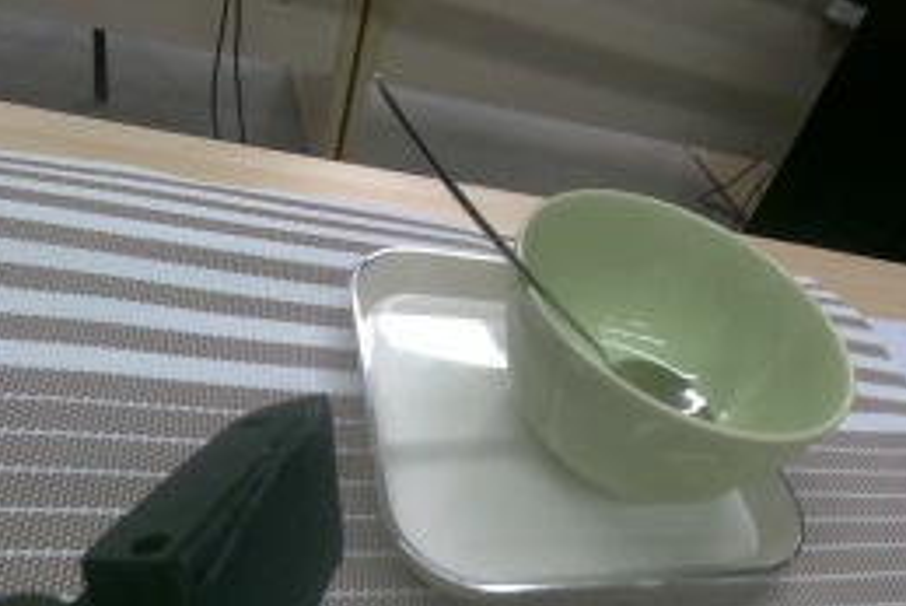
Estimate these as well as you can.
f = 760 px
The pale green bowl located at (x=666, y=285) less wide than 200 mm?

Yep

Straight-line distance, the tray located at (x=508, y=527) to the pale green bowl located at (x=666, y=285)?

117 mm

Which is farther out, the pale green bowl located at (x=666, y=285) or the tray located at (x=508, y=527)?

The pale green bowl

